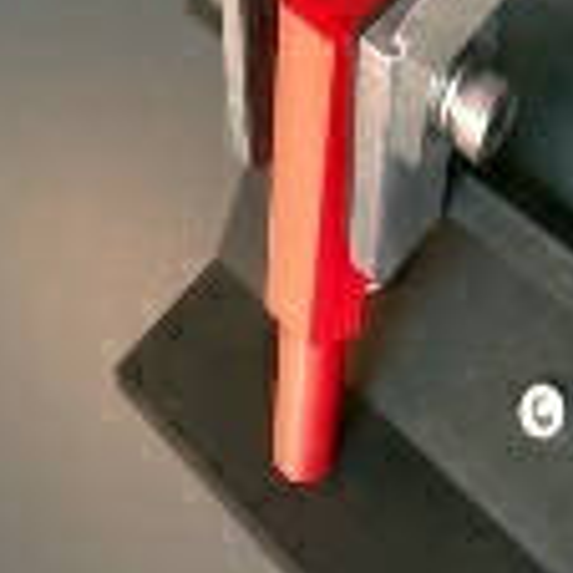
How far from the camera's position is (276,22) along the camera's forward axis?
13.8cm

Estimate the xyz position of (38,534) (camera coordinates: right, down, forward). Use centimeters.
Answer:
(-9.3, 7.0, 29.5)

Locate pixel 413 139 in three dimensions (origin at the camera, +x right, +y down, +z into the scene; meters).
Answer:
(0.019, -0.016, 0.117)

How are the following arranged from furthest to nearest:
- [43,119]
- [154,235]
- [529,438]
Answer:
[43,119] > [154,235] > [529,438]

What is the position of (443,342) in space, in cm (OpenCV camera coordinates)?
(3.9, 1.1, 19.7)

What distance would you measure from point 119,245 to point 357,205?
5.87 inches

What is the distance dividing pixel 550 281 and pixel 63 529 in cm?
20.6

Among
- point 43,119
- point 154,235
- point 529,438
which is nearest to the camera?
point 529,438

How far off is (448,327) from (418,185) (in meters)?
0.072

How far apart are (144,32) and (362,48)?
0.154m

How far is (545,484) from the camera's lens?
7.28 inches

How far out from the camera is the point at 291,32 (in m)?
0.134

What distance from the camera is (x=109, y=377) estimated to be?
27.0 centimetres

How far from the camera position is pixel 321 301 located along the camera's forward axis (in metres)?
0.158

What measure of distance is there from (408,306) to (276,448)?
43 millimetres

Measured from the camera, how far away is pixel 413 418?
203 mm

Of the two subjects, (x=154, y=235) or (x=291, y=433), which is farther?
(x=154, y=235)

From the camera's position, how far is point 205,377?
0.702 feet

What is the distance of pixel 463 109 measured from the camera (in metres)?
0.111

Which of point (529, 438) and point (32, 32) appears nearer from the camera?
point (529, 438)

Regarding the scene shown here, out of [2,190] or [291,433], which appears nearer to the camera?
[291,433]

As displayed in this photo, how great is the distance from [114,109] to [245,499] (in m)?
0.117

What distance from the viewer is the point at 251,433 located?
0.205m
